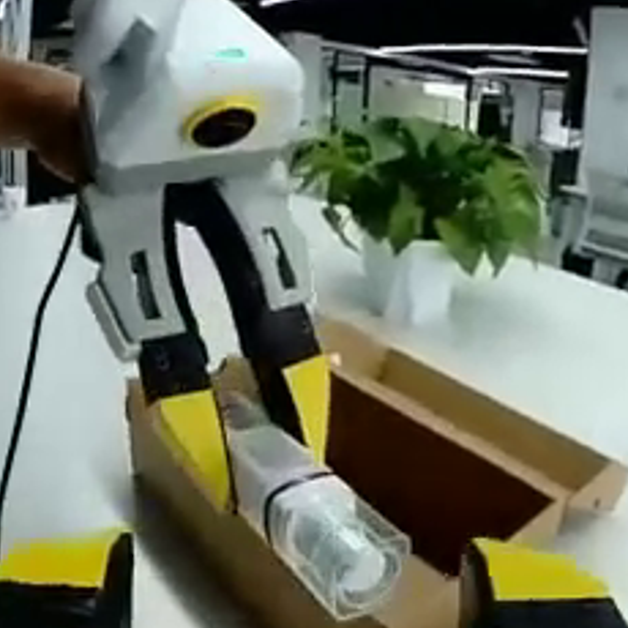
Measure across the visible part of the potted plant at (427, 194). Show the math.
Real size ≈ 24.8 cm
Edge pixels: (380, 118), (474, 271)
Size in the image = √((474 − 380)² + (271 − 118)²) = 180 px
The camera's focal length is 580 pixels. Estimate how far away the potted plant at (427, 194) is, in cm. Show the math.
Distance from the camera = focal length × real size / size in the image = 580 × 24.8 / 180 = 79.9 cm
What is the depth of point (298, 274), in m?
0.24
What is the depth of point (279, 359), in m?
0.22
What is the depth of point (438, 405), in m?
0.56
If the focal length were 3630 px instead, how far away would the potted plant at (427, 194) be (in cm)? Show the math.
Distance from the camera = focal length × real size / size in the image = 3630 × 24.8 / 180 = 500.1 cm
